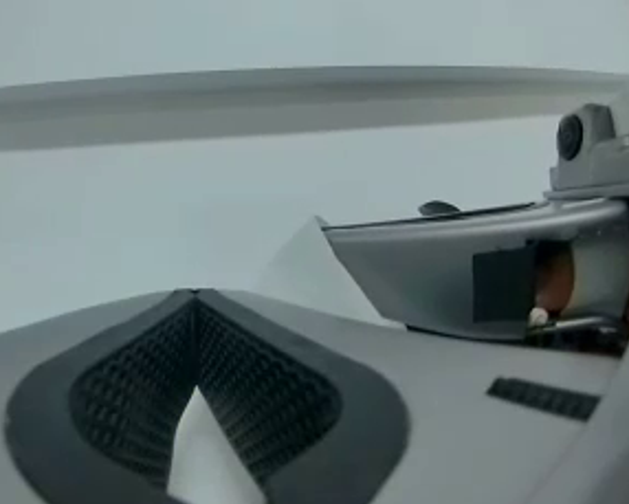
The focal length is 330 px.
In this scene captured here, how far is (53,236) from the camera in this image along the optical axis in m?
0.782

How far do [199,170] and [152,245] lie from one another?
0.849ft

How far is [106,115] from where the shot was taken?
78.8 cm

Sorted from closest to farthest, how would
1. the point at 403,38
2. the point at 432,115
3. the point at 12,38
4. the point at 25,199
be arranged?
1. the point at 12,38
2. the point at 25,199
3. the point at 403,38
4. the point at 432,115

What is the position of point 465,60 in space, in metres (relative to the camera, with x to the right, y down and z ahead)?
(0.547, -0.584, 1.020)

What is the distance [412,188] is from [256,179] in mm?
538

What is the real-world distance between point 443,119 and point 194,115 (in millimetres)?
892

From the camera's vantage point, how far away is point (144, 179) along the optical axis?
2.804ft

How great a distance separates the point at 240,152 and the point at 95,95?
483 mm

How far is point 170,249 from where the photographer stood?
2.981ft

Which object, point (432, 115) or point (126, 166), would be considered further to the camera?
point (432, 115)

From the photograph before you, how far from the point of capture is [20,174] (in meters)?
0.718

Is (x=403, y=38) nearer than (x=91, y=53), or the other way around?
(x=91, y=53)

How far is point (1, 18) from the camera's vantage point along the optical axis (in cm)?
49.3

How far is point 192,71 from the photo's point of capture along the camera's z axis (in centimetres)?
72.3

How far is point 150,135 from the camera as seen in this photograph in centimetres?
84.5

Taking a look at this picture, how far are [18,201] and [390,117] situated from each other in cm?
124.4

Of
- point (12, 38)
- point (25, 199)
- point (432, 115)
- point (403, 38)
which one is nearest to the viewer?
point (12, 38)

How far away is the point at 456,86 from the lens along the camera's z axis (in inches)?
47.23

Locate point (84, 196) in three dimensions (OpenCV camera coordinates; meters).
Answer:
(-0.648, -0.122, 0.800)

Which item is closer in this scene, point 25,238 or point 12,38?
point 12,38

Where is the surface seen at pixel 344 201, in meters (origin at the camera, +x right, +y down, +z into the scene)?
(0.095, -0.154, 1.079)

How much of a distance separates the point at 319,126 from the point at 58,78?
80.5 centimetres
